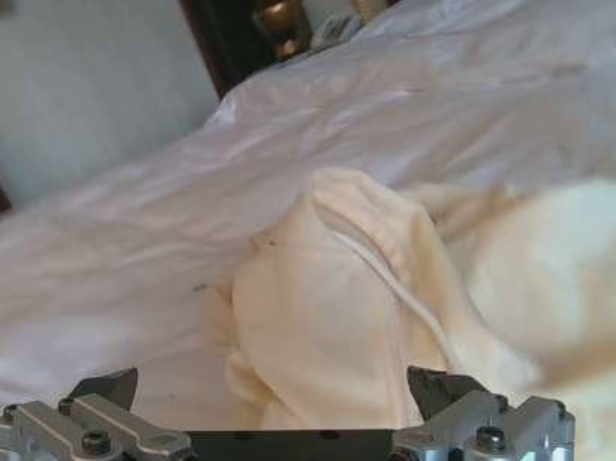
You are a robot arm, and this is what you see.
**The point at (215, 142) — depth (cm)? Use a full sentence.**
From where the picture was taken, the point at (215, 142) is about 143.8 cm away.

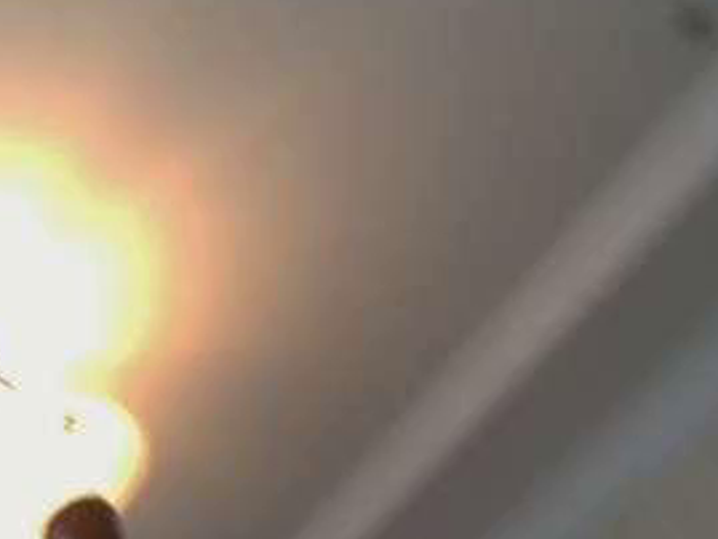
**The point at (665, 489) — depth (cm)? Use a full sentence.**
From where the picture was taken, the point at (665, 489) is about 351.0 cm away.

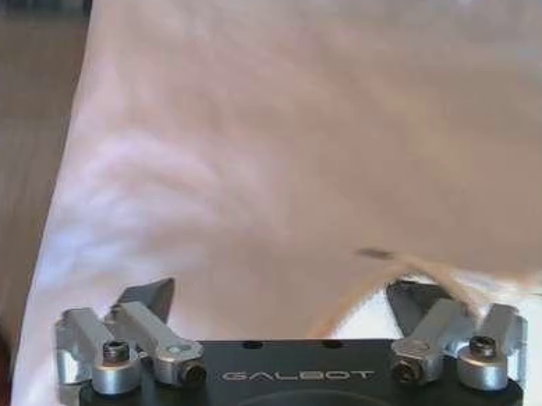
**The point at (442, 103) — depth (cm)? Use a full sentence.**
From where the picture was taken, the point at (442, 103) is about 100.4 cm away.

